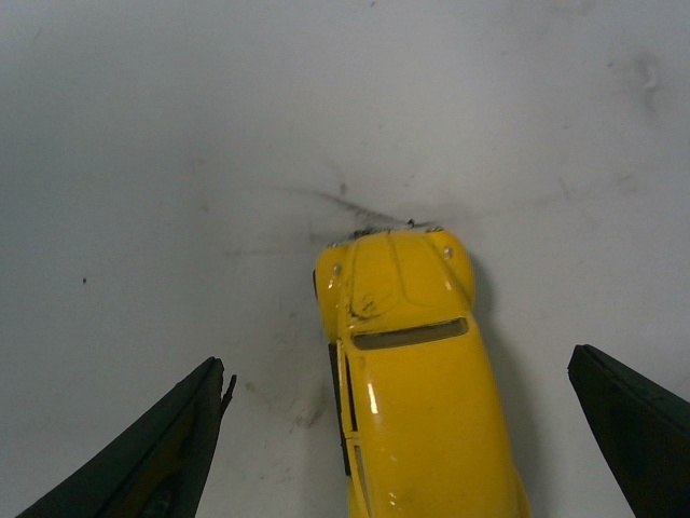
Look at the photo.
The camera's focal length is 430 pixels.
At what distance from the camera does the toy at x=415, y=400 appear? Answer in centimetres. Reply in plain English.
9.8 cm, roughly.

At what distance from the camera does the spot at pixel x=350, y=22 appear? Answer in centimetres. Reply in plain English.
18.7 cm, roughly.

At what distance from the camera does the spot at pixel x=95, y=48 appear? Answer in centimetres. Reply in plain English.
18.5 cm, roughly.

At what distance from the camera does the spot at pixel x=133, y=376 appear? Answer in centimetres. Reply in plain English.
13.5 cm, roughly.

